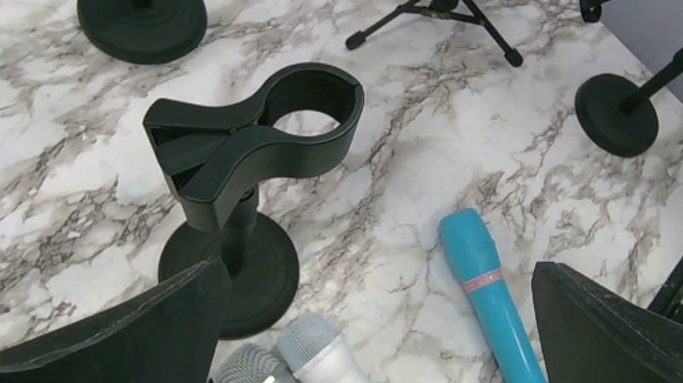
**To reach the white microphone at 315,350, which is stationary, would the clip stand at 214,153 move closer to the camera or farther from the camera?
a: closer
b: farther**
b: farther

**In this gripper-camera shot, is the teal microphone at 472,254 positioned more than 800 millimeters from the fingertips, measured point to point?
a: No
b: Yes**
a: No

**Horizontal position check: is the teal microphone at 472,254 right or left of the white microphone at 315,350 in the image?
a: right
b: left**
a: right

